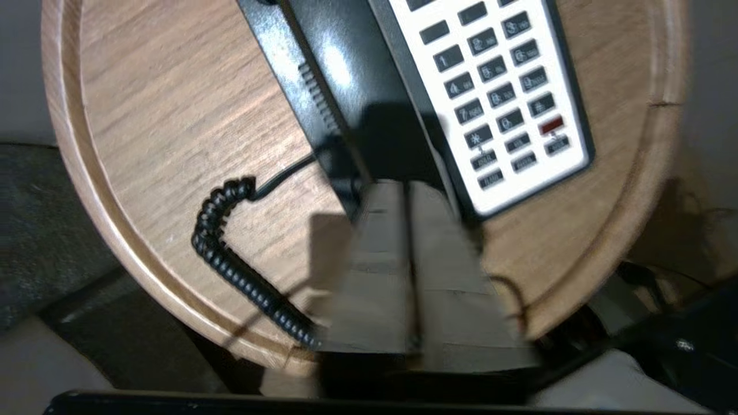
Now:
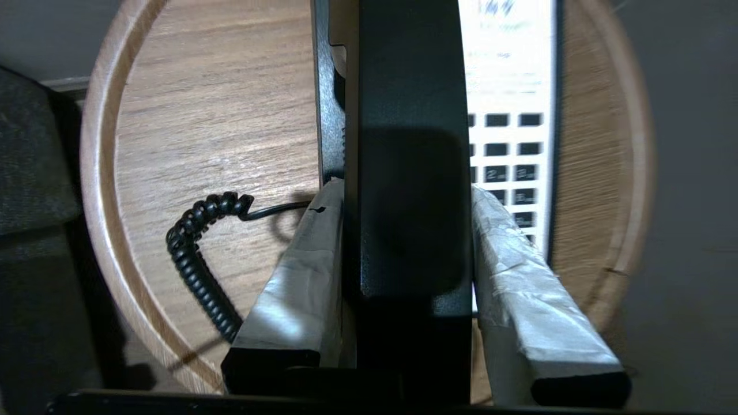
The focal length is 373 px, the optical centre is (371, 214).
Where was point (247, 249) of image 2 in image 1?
[263, 221]
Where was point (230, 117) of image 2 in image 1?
[193, 98]
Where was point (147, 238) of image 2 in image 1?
[170, 244]
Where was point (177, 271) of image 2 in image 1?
[209, 266]
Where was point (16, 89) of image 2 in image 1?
[36, 158]
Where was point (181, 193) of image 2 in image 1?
[181, 192]
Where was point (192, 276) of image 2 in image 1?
[222, 265]
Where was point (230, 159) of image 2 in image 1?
[212, 141]
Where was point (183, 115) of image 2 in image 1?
[149, 115]
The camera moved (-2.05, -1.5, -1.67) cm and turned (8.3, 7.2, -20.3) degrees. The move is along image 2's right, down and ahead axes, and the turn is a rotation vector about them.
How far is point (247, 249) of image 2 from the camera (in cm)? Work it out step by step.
In image 1: (263, 221)
Lens distortion: small
Corrected for the turn = (263, 221) rotated by (-8.3, -7.2, 20.3) degrees = (205, 227)
Shift in x = 205 - 247 = -42 px
Pixels from centre = 205 - 371 = -166 px
Depth = (focal length * move right - pixels from centre * move ahead) / shift = (373 * (-2.05) - (-166) * (-1.67)) / (-42) = (-764.65 - 277.22) / (-42) = -1041.87 / (-42) = 24.8 cm
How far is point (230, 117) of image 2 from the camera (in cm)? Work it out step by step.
In image 1: (193, 98)
Lens distortion: small
Corrected for the turn = (193, 98) rotated by (-8.3, -7.2, 20.3) degrees = (187, 86)
Shift in x = 187 - 230 = -43 px
Pixels from centre = 187 - 371 = -184 px
Depth = (focal length * move right - pixels from centre * move ahead) / shift = (373 * (-2.05) - (-184) * (-1.67)) / (-43) = (-764.65 - 307.28) / (-43) = -1071.93 / (-43) = 24.9 cm
